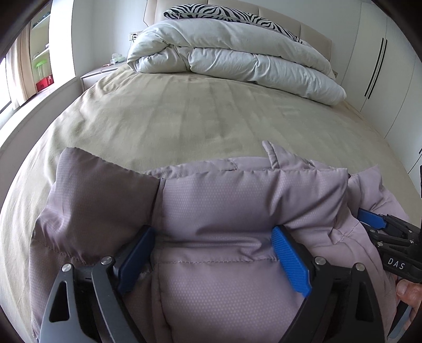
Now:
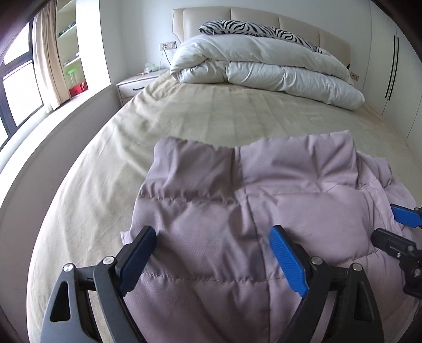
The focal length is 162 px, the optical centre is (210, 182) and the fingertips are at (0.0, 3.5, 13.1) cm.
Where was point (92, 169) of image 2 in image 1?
[23, 188]
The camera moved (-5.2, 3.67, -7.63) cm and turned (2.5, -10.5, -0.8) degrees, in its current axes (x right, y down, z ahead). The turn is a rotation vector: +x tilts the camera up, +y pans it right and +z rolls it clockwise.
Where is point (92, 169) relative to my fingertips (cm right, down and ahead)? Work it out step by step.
Same point in image 1: (23, 188)
Lens distortion: too large to triangulate
Estimated depth: about 25.4 cm
Right of the camera: about -22.8 cm
Down from the camera: about -2.6 cm
From the fingertips = (right, down, depth) - fingertips = (-22.8, -2.6, 25.4) - (0.0, 3.5, 13.1) = (-22.8, -6.1, 12.3) cm
Would the fingertips close on that exact spot? no
